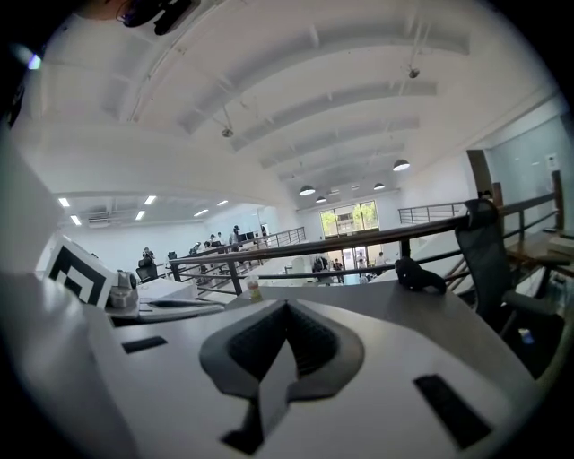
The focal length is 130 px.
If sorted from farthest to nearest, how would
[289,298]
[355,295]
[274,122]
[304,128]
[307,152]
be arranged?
[307,152]
[304,128]
[274,122]
[289,298]
[355,295]

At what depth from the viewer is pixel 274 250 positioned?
1.04 meters

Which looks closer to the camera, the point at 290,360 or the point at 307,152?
the point at 290,360

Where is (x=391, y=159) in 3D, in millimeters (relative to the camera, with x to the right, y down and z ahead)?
(4404, -3244, 4529)

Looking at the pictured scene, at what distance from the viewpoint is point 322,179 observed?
6.29 m

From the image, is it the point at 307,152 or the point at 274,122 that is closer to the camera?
the point at 274,122

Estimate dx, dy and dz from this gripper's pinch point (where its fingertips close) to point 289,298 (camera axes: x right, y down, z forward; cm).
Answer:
(1.6, 32.5, 67.3)

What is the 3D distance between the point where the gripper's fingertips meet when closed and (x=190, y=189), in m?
3.14

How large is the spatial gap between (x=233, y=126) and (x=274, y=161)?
2.28 metres

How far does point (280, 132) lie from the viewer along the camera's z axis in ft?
11.12

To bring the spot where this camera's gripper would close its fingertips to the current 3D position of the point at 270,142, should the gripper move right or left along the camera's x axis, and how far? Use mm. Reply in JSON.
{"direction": "left", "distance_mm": 533}

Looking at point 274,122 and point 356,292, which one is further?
point 274,122

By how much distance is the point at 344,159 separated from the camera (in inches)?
191.31

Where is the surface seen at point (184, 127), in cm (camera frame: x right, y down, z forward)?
(-224.1, -233.7, 207.2)

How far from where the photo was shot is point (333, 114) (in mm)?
2837

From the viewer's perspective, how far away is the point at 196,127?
209.4 cm

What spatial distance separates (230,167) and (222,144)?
66.2 centimetres

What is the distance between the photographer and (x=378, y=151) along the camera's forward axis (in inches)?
168.67

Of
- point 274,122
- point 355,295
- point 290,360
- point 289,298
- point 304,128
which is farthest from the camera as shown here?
point 304,128

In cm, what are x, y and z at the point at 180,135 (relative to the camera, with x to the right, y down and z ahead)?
(-224.2, -209.0, 204.1)

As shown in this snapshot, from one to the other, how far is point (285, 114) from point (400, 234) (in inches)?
145.09

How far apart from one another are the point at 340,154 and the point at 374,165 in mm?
1824

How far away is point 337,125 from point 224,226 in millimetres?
6208

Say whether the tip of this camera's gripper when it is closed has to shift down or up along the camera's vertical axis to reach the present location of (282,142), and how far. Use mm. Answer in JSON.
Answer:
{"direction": "up", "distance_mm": 3028}

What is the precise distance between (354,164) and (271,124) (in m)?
4.25

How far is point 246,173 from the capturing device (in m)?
4.16

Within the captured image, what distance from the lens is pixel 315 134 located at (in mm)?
3691
